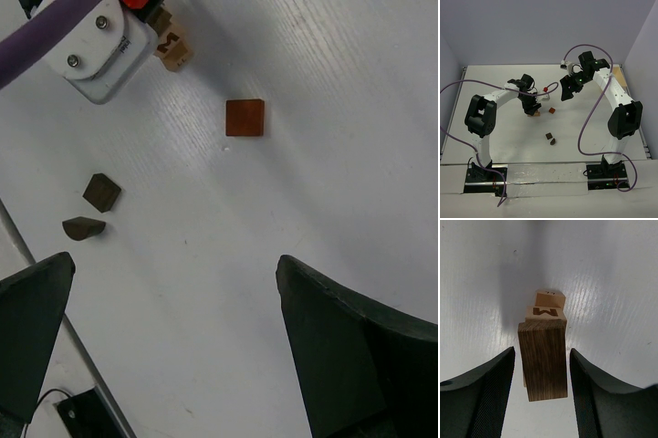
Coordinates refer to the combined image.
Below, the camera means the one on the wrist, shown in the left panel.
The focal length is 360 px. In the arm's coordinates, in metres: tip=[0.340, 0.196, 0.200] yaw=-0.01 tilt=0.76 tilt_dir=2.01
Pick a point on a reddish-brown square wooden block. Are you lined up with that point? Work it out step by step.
Reddish-brown square wooden block: at (243, 117)
Going straight down, the gripper lands at: (262, 199)
Gap right in the picture: about -0.016 m
Gap up in the picture: about 0.069 m
Picture right, in the arm's axes = (cos(yaw), sin(yaw)) = (cos(-0.01), sin(-0.01)) = (1.000, -0.010)
Picture up, in the arm's axes = (-sin(yaw), cos(yaw)) = (0.010, 1.000)
Move = gap right * picture right + gap up * picture up = -0.016 * (1.000, -0.010) + 0.069 * (0.010, 1.000) = (-0.015, 0.069) m
Goal = tip + move = (0.340, 0.196) + (-0.015, 0.069) = (0.325, 0.265) m
Length of the move = sqrt((-0.015)^2 + 0.069^2) = 0.071 m
Lined up (within 0.02 m)? 0.071 >= 0.02, so no
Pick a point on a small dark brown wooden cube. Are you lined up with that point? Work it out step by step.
Small dark brown wooden cube: at (100, 191)
Going straight down, the gripper lands at: (262, 199)
Gap right in the picture: about -0.162 m
Gap up in the picture: about -0.001 m
Picture right, in the arm's axes = (cos(yaw), sin(yaw)) = (cos(-0.01), sin(-0.01)) = (1.000, -0.010)
Picture up, in the arm's axes = (-sin(yaw), cos(yaw)) = (0.010, 1.000)
Move = gap right * picture right + gap up * picture up = -0.162 * (1.000, -0.010) + (-0.001) * (0.010, 1.000) = (-0.162, 0.001) m
Goal = tip + move = (0.340, 0.196) + (-0.162, 0.001) = (0.178, 0.197) m
Length of the move = sqrt((-0.162)^2 + 0.001^2) = 0.162 m
Lined up (within 0.02 m)? 0.162 >= 0.02, so no
